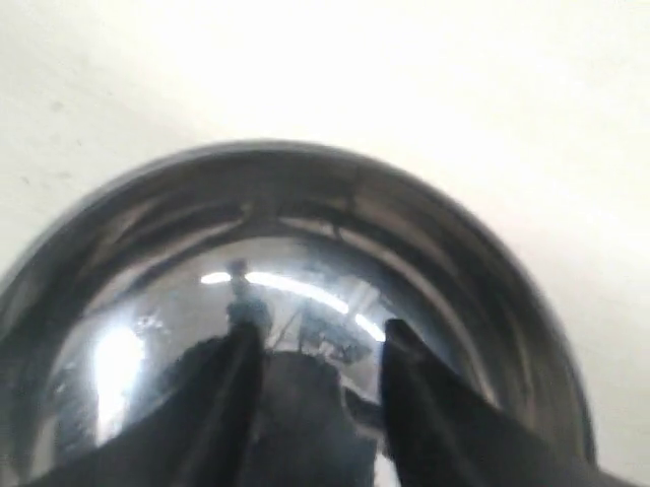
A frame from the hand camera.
(1) How much further away from here is the spot at pixel (495, 211) than the spot at pixel (453, 392)?
Solution: 11.1 cm
(2) In this picture, how far from the camera is the spot at pixel (116, 95)?
Solution: 20.3 cm
(3) Say the depth of the spot at pixel (453, 406).
Solution: 8.0 cm
(4) Is the spot at pixel (194, 141) in excess of 9.8 cm from the lens? (yes/no)
Solution: Yes
